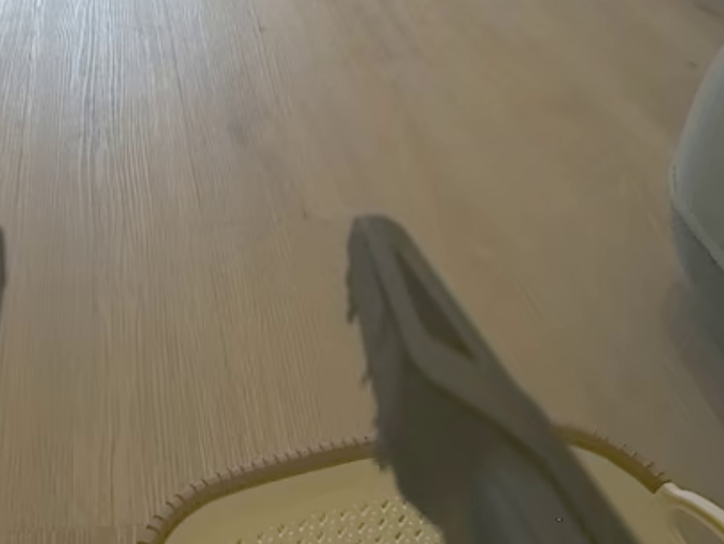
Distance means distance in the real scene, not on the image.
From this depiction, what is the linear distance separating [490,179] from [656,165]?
0.637 ft

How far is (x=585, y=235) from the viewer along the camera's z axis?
902 mm

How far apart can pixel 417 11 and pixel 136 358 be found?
71.5cm

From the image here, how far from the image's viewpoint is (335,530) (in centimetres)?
52.4

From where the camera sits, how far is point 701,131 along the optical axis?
0.726 meters

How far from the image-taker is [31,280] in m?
0.744

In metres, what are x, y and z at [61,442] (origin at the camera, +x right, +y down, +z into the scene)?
(-0.221, 0.127, 0.637)

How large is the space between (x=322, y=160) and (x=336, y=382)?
0.955ft

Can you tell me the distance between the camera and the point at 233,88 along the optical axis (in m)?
1.010

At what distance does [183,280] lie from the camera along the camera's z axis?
2.529ft

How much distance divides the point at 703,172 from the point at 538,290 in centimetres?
17.6

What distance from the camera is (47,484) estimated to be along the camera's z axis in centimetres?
61.3

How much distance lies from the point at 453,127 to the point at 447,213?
0.155 metres

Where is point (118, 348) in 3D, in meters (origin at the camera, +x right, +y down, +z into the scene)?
(-0.199, 0.064, 0.707)

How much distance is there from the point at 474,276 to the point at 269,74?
38.5cm

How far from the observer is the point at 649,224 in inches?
36.64

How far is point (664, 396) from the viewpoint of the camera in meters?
0.767

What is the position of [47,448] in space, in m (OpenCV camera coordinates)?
(-0.230, 0.130, 0.633)
